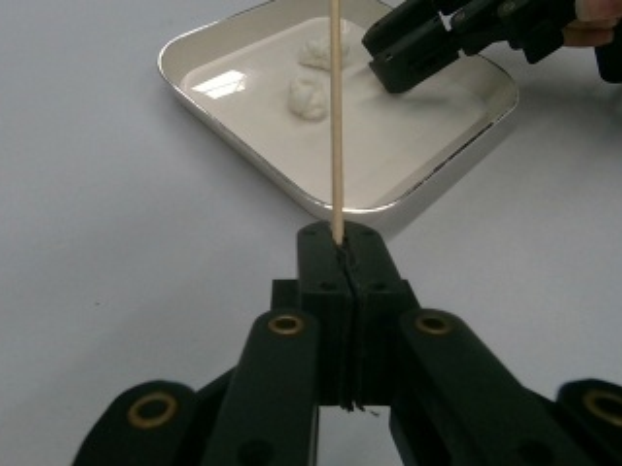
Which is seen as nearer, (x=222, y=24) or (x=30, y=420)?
(x=30, y=420)

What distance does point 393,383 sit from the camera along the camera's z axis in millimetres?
75

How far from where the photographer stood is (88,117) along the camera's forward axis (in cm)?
20.7

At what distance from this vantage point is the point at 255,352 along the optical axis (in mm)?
65

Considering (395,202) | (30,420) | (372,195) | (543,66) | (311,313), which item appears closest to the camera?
(311,313)

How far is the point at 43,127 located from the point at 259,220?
120 mm

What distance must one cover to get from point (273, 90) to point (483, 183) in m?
0.120

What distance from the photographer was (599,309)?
174mm

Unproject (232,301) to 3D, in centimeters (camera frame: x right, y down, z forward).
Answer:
(-3.0, 2.6, 15.8)

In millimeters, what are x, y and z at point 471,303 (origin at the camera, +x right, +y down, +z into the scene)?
(63, 28, 170)

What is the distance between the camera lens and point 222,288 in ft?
0.527

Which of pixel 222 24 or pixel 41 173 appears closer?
pixel 41 173

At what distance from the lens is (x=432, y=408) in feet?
0.190

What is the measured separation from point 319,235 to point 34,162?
0.157 meters

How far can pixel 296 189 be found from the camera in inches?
6.71

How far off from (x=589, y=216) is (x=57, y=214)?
24.0cm

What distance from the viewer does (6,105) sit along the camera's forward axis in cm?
20.6

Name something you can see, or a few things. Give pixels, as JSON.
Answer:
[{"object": "thin wooden skewer", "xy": [335, 105]}]
